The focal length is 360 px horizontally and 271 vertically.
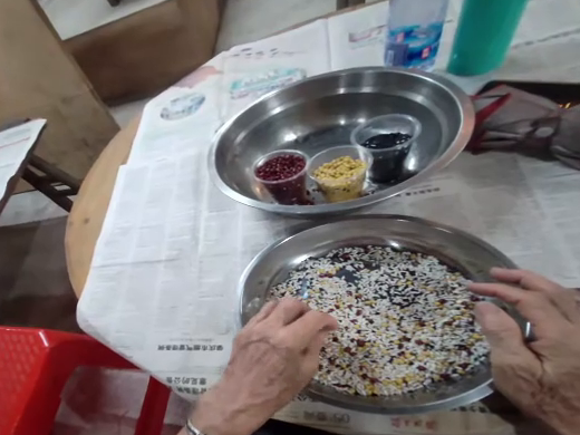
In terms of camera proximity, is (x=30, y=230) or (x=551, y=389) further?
(x=30, y=230)

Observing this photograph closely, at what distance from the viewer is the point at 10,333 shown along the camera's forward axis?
0.509 m

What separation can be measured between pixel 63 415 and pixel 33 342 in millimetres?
582

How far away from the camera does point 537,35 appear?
60.3 cm

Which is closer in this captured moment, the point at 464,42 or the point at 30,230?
the point at 464,42

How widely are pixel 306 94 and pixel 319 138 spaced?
90 mm

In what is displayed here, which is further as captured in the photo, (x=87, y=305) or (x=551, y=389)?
(x=87, y=305)

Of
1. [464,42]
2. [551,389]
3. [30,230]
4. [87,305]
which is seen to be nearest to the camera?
[551,389]

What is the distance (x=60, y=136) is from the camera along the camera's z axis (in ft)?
4.608

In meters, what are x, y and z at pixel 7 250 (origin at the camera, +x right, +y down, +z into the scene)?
(-1.209, 0.168, 1.315)

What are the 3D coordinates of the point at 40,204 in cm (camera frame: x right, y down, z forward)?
(-124.1, -10.6, 161.8)

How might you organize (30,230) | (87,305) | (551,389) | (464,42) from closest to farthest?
(551,389)
(87,305)
(464,42)
(30,230)

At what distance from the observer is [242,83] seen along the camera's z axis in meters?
0.703

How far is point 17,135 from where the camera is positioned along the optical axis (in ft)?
3.086

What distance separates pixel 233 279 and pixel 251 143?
24.5 centimetres

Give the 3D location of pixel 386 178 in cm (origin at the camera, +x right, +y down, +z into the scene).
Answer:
(10.7, -5.4, 48.5)

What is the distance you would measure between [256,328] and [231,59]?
0.714 m

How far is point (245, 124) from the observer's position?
497mm

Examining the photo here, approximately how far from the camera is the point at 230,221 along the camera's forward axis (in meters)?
0.483

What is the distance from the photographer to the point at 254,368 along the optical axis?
25.6 centimetres

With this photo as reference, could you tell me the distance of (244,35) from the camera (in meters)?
2.285

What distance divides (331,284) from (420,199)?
0.163 metres

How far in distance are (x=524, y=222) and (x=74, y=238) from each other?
1.921 feet
